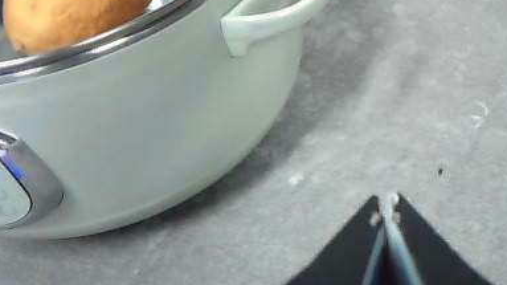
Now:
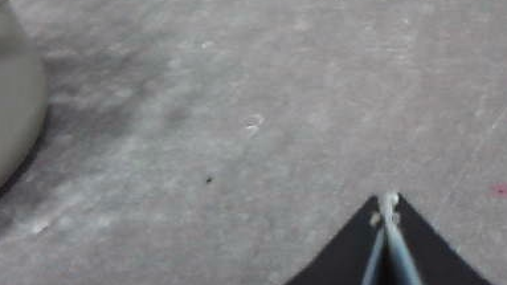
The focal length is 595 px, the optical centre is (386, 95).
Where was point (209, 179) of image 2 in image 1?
[441, 171]
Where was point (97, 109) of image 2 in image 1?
[333, 51]
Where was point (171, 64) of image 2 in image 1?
[396, 9]
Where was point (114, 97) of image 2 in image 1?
[346, 39]
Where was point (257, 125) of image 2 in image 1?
[482, 116]
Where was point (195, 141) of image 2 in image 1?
[425, 118]
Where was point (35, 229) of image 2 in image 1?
[292, 180]
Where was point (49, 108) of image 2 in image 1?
hidden
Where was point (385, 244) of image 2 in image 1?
on the gripper
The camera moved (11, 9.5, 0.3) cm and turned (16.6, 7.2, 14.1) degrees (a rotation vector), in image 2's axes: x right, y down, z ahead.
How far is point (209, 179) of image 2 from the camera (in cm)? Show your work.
Same point in image 1: (441, 171)
Lens distortion: small
With the camera's turn undone = (441, 171) rotated by (-16.6, -7.2, -14.1) degrees = (408, 348)
Parallax in x = 408 - 209 = 199 px
Pixels from centre = 408 - 386 = 22 px
Depth = (focal length * move right - pixels from centre * move ahead) / parallax = (595 * 11 - 22 * 0.3) / 199 = (6545 - 6.6) / 199 = 6538.4 / 199 = 32.9 cm
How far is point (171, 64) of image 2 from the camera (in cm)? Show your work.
Same point in image 1: (396, 9)
Lens distortion: small
With the camera's turn undone = (396, 9) rotated by (-16.6, -7.2, -14.1) degrees = (321, 191)
Parallax in x = 321 - 171 = 150 px
Pixels from centre = 321 - 386 = -65 px
Depth = (focal length * move right - pixels from centre * move ahead) / parallax = (595 * 11 - (-65) * 0.3) / 150 = (6545 - (-19.5)) / 150 = 6564.5 / 150 = 43.8 cm
